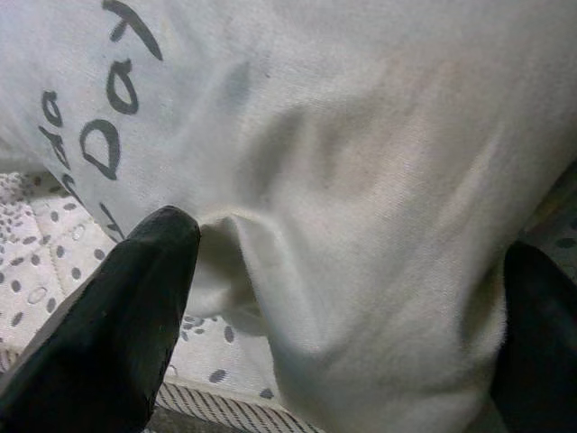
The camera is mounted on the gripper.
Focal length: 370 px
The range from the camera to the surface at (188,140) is 9.4 centimetres.
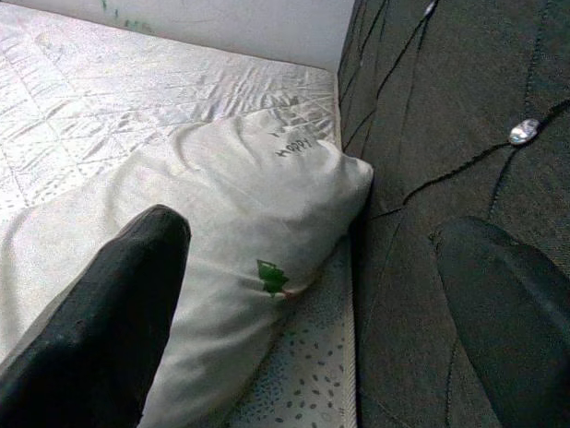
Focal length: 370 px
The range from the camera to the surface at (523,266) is 7.2 centimetres.
